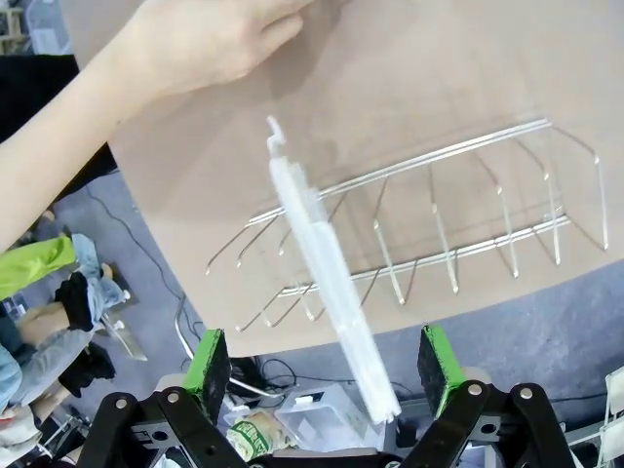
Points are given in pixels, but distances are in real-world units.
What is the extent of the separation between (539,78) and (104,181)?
196.0cm

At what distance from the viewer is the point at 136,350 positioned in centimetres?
216.3

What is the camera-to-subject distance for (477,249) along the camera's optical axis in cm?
30.0

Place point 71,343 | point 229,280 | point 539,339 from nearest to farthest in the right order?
point 229,280 < point 539,339 < point 71,343

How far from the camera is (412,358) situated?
147.5 cm

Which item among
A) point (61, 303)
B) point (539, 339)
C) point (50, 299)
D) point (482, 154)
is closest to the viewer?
point (482, 154)

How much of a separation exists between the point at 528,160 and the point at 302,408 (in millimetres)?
1719

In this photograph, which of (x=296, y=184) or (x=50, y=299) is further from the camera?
(x=50, y=299)

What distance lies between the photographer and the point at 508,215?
28.0cm

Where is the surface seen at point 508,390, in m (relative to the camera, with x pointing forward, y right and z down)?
(1.344, 0.904, 0.718)

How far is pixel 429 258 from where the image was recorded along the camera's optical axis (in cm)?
31.9

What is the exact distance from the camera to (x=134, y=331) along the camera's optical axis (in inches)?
81.65

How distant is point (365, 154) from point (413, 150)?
0.04 m

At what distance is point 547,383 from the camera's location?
1.26m

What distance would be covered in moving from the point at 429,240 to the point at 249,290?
8.29 inches

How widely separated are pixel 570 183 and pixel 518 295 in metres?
0.12

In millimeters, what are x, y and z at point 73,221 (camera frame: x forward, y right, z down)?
(1885, -1511, -81)

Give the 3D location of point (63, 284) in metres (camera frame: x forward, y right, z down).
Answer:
(1.634, -1.399, 0.279)

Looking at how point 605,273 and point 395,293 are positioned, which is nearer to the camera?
point 395,293

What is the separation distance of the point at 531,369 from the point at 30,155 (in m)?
1.71

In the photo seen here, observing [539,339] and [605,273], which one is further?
[539,339]

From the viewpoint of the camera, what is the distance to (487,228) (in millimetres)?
291

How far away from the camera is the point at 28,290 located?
2.53 metres
